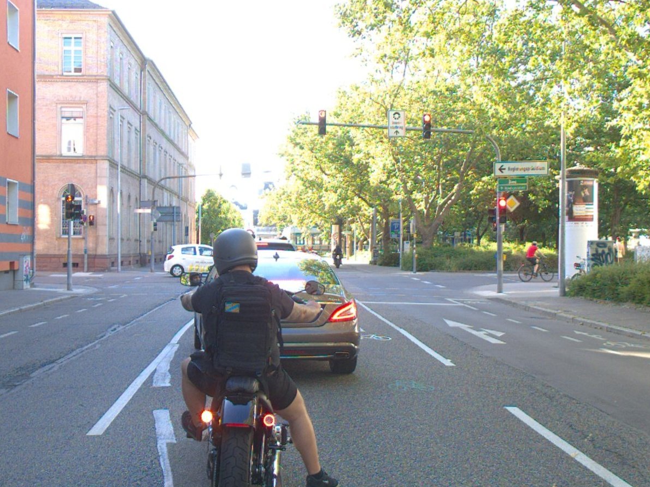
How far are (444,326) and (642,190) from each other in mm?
10636

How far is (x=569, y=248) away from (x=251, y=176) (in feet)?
77.3

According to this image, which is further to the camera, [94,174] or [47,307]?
[94,174]

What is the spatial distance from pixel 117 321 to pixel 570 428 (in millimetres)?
12244

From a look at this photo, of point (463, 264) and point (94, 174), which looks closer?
point (94, 174)

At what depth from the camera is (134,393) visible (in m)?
9.19

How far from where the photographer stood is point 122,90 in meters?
53.1

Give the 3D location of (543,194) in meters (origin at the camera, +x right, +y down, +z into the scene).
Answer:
(15.60, -3.32, 63.73)

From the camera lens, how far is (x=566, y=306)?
22.8 metres

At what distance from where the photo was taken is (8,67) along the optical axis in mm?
27828

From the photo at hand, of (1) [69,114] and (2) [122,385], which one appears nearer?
(2) [122,385]

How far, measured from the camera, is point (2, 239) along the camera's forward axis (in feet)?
89.2

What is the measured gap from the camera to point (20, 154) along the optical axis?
29.2m

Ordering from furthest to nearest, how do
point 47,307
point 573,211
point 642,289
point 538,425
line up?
point 573,211 > point 47,307 > point 642,289 > point 538,425

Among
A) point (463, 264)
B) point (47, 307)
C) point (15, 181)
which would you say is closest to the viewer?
point (47, 307)

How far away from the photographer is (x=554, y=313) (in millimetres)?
21863

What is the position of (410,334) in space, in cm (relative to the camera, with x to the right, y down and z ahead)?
(150, 152, 1555)

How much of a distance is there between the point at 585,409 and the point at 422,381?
6.60 feet

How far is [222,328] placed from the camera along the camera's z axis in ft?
16.1

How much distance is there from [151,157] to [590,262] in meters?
41.8

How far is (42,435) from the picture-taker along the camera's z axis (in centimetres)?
716

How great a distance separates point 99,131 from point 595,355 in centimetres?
3870

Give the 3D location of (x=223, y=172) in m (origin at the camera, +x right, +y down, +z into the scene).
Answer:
(-6.01, -4.01, 51.95)
